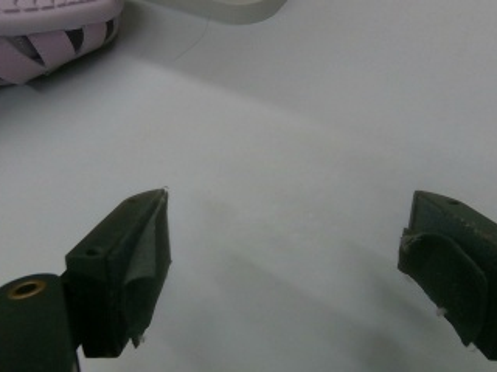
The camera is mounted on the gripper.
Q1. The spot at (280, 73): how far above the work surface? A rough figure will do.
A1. 0 cm

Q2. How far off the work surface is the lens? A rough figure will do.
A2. 12 cm

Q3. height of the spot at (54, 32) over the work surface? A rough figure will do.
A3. 3 cm

